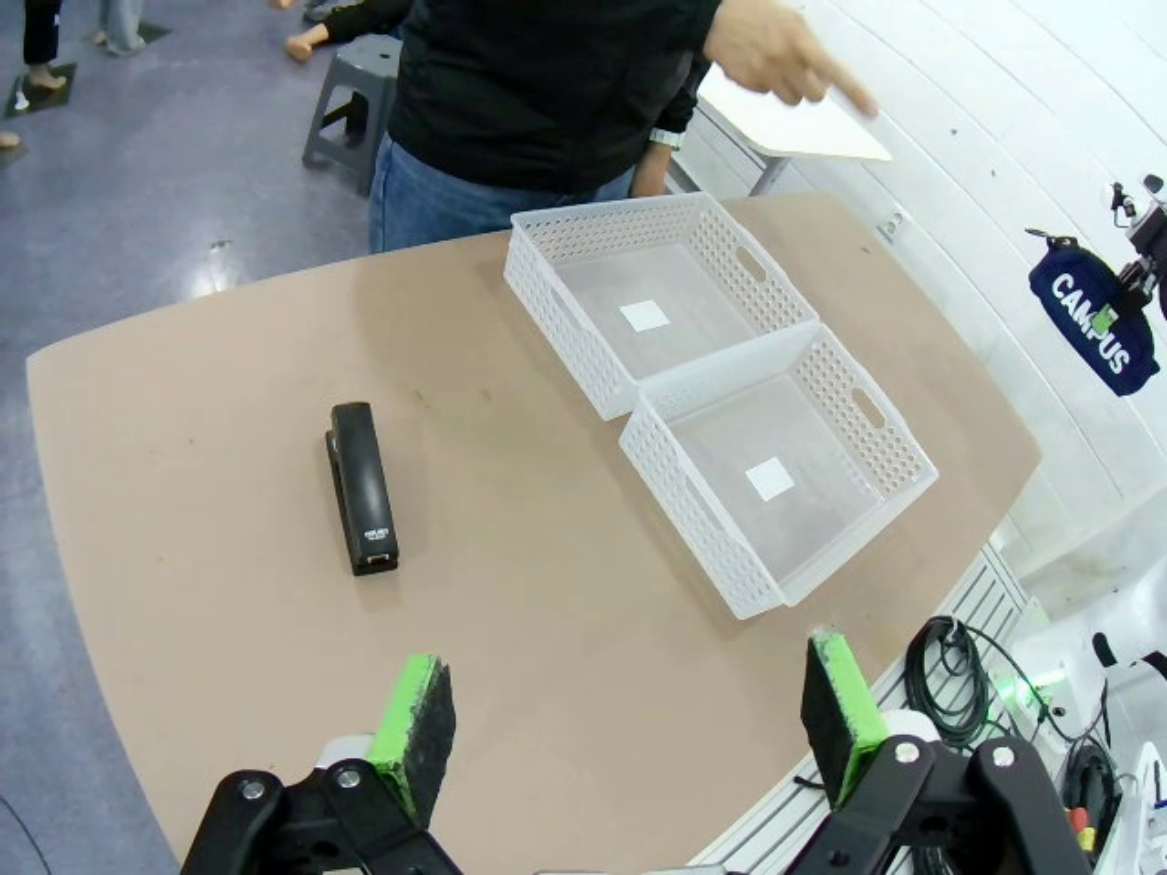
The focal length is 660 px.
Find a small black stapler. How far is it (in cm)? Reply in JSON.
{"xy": [354, 454], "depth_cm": 42.7}
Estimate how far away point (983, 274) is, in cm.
181.4
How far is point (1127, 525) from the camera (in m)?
1.592
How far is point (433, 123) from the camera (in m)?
0.628
